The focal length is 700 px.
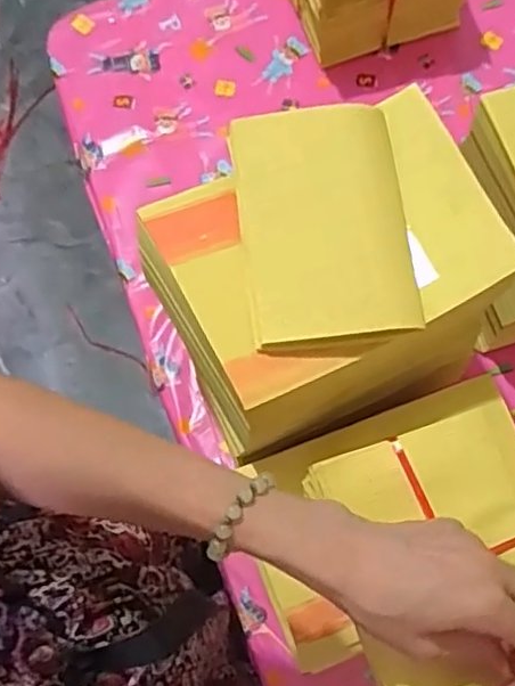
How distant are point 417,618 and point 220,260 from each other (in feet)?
0.894

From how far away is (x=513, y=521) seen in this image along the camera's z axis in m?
0.414

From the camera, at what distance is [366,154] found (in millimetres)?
522

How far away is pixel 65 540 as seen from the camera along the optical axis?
46.5cm

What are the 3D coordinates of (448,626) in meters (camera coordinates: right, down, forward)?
(0.098, 0.145, 0.336)

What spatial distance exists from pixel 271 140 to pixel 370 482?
0.254 metres

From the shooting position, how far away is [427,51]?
789mm

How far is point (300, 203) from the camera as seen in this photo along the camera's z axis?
20.00 inches

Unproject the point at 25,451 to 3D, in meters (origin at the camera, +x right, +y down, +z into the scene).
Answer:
(-0.109, 0.054, 0.349)

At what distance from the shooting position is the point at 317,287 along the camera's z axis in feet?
1.595

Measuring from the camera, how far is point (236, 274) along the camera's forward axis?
0.495 metres

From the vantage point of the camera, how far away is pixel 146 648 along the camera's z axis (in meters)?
0.413

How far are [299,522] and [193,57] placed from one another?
23.91 inches

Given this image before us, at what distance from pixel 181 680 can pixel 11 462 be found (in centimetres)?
20.3

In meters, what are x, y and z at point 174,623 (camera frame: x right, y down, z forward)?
(-0.051, 0.175, 0.425)

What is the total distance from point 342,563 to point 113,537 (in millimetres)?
218

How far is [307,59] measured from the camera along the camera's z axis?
2.628ft
